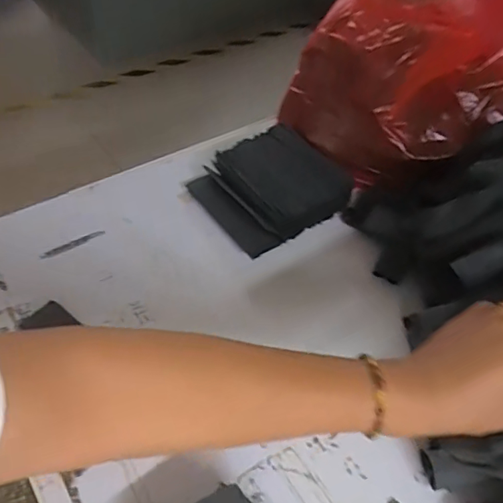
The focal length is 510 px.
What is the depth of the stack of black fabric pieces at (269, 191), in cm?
67.1
